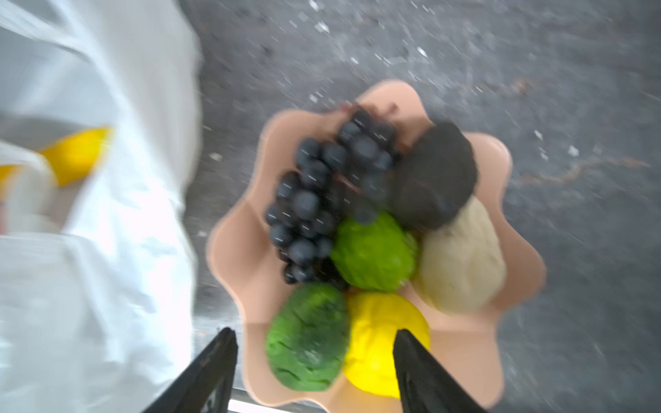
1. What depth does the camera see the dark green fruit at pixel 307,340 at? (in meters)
0.144 m.
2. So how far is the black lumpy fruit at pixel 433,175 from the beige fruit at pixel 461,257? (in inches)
2.6 in.
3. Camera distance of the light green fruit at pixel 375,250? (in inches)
6.5 in.
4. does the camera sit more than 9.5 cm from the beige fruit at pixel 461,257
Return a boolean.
True
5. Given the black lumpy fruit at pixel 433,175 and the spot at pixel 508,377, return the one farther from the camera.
The spot at pixel 508,377.
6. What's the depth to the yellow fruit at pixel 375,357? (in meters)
0.157 m.
